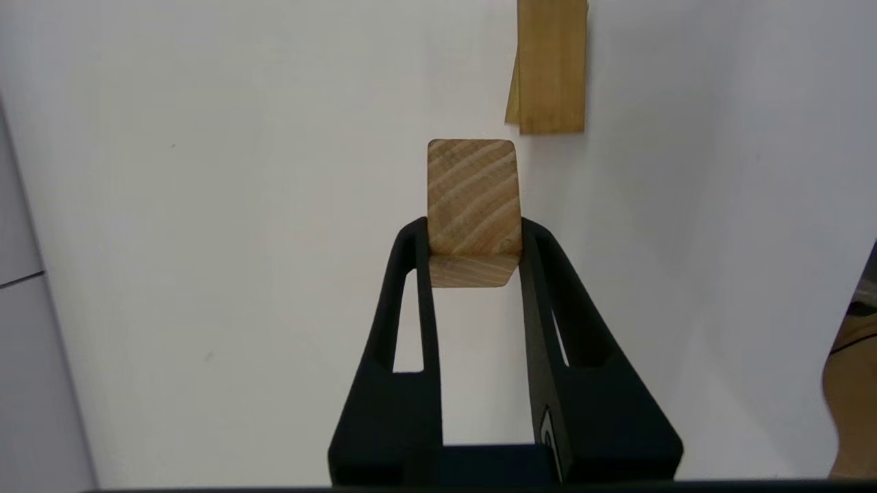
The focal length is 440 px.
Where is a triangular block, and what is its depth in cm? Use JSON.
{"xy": [473, 209], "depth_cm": 11.6}
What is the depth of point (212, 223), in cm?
31.5
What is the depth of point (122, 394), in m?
0.39
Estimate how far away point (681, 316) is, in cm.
26.4
